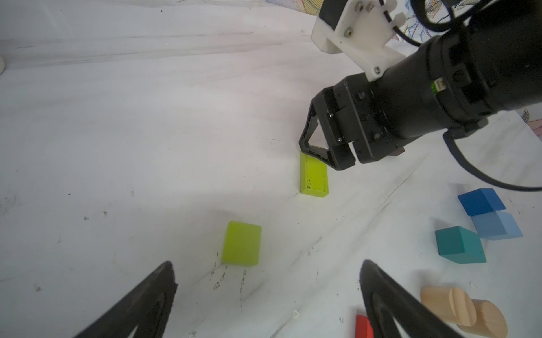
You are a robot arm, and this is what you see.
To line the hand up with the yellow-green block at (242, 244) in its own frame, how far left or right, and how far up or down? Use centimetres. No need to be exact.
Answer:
Move the gripper 2 cm to the left and 4 cm down.
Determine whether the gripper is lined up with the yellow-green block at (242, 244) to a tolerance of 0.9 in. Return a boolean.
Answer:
False
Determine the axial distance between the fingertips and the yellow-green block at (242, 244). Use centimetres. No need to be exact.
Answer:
5 cm more.
